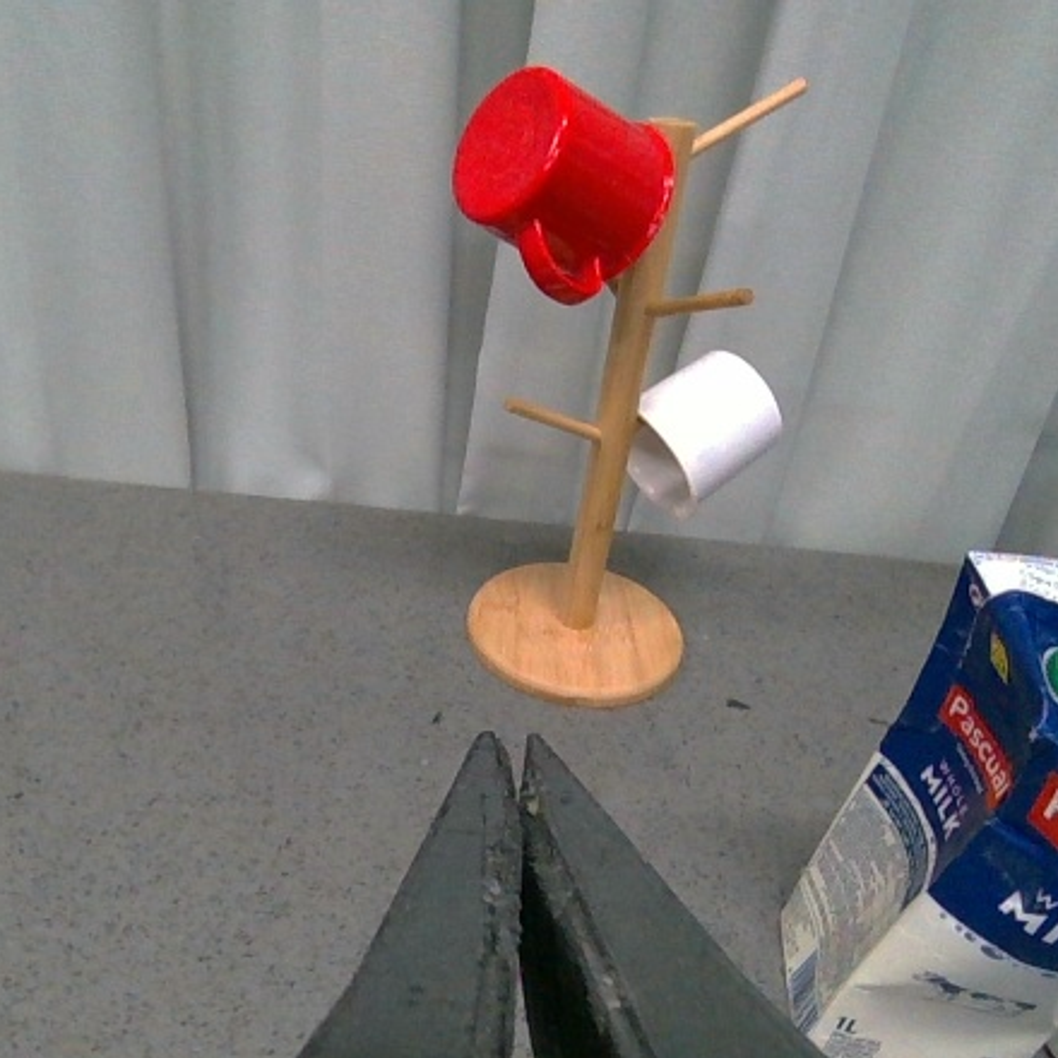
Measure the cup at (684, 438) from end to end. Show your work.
Real span ≈ 8.8 cm
Edges: (636, 480), (759, 376)
Apparent span = √((759 − 636)² + (480 − 376)²) = 161 px
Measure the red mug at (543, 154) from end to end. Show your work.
Real span ≈ 9.3 cm
Edges: (486, 97), (641, 252)
Apparent span = √((641 − 486)² + (252 − 97)²) = 219 px
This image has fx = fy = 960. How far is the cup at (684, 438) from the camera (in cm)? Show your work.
Depth = focal length × real span ÷ apparent span = 960 × 8.8 ÷ 161 = 52.5 cm
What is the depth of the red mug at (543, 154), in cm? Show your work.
Depth = focal length × real span ÷ apparent span = 960 × 9.3 ÷ 219 = 40.8 cm
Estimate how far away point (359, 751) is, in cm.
49.7
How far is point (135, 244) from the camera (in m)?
0.619
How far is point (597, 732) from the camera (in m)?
0.522
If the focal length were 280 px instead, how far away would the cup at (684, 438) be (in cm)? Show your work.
Depth = focal length × real span ÷ apparent span = 280 × 8.8 ÷ 161 = 15.3 cm
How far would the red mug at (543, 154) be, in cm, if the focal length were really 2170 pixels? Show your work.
Depth = focal length × real span ÷ apparent span = 2170 × 9.3 ÷ 219 = 92.2 cm
